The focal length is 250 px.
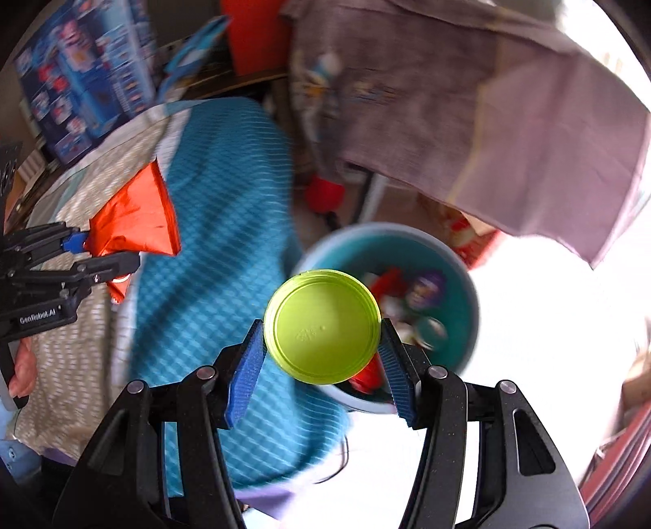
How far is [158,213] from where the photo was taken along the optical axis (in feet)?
0.472

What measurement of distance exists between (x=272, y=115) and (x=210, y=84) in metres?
0.219

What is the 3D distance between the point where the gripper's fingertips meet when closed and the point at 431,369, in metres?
0.068

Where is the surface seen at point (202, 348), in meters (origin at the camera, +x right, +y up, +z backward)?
(-0.108, -0.078, -0.197)

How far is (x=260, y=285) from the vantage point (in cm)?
24.4

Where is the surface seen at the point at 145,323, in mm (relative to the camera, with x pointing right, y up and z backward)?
(-174, -60, -196)

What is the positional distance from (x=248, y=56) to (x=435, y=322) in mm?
753

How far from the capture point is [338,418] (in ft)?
0.845

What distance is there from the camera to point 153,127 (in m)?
0.412

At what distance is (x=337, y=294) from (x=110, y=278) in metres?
0.147

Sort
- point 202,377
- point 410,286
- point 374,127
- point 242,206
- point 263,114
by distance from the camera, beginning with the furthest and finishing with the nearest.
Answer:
point 263,114
point 374,127
point 410,286
point 242,206
point 202,377

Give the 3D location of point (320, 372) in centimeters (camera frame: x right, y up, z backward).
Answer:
(-0.1, -5.0, -10.6)

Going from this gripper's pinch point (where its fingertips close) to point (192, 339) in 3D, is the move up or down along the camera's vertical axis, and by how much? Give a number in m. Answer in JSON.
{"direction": "down", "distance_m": 0.033}

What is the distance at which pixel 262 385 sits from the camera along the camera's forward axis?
19.7 centimetres

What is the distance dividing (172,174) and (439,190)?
1.428 ft

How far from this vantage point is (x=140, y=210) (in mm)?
135

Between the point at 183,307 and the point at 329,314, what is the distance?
0.512 ft

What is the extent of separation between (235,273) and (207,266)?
3.8 centimetres

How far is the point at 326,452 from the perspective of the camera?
0.194m

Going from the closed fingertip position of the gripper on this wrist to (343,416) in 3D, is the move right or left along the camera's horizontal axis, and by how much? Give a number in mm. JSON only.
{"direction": "right", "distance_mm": 24}

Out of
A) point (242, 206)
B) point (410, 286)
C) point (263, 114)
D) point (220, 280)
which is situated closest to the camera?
point (220, 280)

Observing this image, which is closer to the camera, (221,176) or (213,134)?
(221,176)

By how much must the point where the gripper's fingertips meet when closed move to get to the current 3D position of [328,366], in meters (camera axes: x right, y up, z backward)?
(0.002, -0.011, 0.021)

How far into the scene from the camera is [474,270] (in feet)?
2.474

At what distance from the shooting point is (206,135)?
36.1 cm

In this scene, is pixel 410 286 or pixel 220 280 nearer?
pixel 220 280

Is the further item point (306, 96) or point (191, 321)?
point (306, 96)
